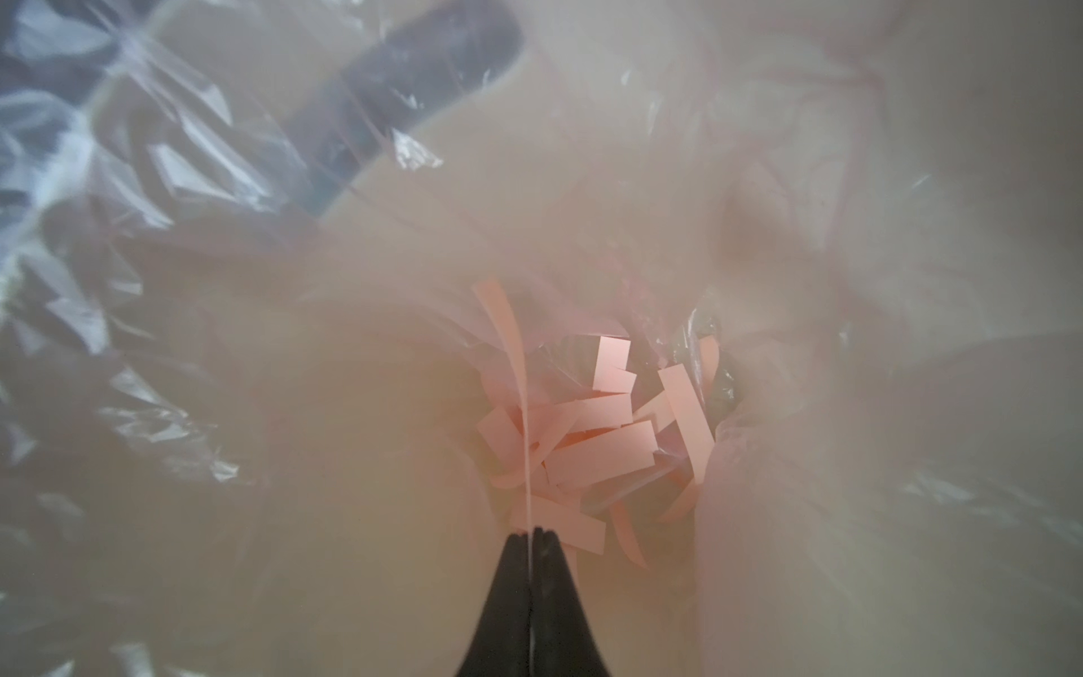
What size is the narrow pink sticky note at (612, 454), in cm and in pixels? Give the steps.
Physical size ≈ 7.5 cm
Opposite edges: (548, 474), (655, 441)
Size in the image = sqrt((655 - 548)^2 + (474 - 441)^2) = 112 px
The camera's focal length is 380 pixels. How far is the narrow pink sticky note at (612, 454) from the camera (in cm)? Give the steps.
Depth = focal length * physical size / size in the image = 380 * 7.5 / 112 = 25.4 cm
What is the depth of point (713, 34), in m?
0.082
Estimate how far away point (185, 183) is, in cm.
7.5
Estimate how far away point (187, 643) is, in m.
0.095
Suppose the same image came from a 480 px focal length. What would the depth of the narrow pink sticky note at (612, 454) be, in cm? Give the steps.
Depth = focal length * physical size / size in the image = 480 * 7.5 / 112 = 32.1 cm
